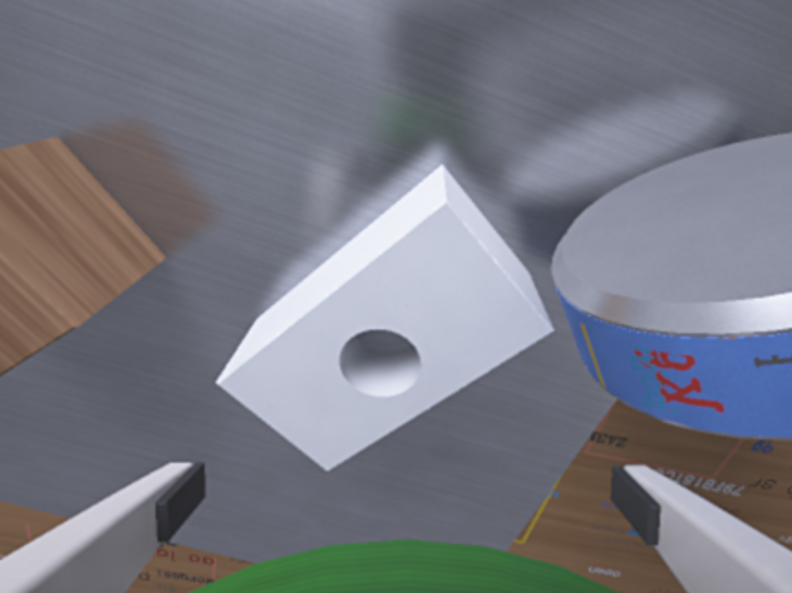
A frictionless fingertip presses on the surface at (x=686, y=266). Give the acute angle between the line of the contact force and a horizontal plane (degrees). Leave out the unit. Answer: 0
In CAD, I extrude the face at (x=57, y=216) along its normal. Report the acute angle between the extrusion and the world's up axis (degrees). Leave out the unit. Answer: 90
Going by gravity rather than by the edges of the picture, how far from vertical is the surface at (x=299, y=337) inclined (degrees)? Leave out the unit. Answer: 90
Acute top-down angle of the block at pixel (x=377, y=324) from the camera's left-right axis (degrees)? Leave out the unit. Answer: 41
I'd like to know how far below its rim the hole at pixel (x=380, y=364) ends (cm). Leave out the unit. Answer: 2.3
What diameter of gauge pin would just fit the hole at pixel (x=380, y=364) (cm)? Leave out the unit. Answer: 2.4
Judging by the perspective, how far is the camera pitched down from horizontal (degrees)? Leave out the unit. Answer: 62
